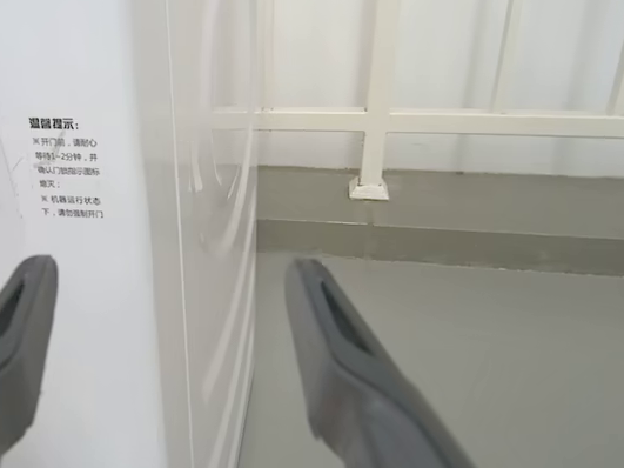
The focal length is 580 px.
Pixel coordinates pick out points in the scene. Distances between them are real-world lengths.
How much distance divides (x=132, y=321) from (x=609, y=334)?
0.935 m

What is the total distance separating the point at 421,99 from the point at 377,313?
1.630ft

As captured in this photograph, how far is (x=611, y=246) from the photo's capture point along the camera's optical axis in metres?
1.158

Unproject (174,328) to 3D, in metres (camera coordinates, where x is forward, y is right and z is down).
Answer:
(0.305, -0.073, 0.052)

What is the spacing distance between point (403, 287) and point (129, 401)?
85.2cm

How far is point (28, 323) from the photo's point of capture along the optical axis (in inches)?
3.17

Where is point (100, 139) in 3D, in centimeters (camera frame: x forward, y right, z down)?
(22.7, -8.7, -4.0)

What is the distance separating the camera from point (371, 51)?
3.985 ft

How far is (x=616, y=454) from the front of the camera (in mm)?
803

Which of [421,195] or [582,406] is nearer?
[582,406]

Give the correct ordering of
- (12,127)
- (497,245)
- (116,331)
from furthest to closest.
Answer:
(497,245) > (116,331) > (12,127)

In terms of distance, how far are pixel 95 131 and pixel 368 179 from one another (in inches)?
40.66

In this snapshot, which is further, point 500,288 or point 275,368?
point 500,288

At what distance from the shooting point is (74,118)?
223 millimetres

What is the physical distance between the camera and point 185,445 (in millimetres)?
353

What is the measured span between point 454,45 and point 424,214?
34.1cm

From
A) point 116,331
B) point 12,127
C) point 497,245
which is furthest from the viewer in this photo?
point 497,245

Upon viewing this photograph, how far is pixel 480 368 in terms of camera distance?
3.043 feet

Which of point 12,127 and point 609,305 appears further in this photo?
point 609,305

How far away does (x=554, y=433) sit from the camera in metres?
0.827

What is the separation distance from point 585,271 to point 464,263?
0.199 m

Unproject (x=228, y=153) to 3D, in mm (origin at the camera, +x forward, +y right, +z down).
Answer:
(462, -67, -64)

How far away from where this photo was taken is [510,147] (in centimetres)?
136.8
